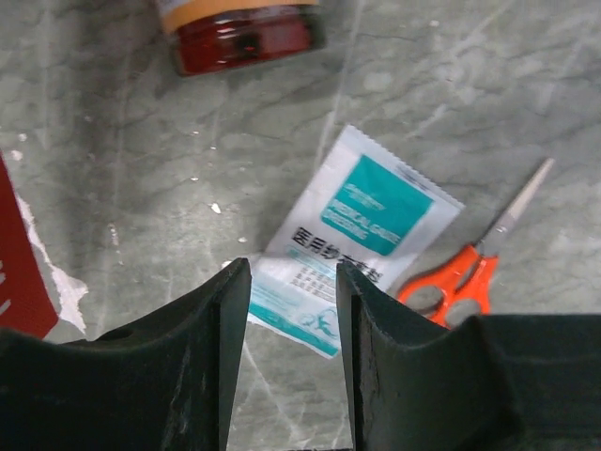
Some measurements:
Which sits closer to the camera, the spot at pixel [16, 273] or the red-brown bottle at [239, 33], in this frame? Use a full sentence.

Out of the spot at pixel [16, 273] and the red-brown bottle at [239, 33], closest to the camera is the red-brown bottle at [239, 33].

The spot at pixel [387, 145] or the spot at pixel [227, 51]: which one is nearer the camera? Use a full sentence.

The spot at pixel [387, 145] and the spot at pixel [227, 51] differ in depth, and the closer of them is the spot at pixel [227, 51].

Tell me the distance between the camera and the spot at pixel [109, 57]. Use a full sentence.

The camera is separated from the spot at pixel [109, 57] by 13.0 centimetres.

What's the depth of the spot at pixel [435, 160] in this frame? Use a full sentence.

The spot at pixel [435, 160] lies at roughly 14.3 centimetres from the camera.

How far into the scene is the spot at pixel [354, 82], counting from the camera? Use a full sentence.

From where the picture was taken, the spot at pixel [354, 82] is about 13.2 centimetres away.

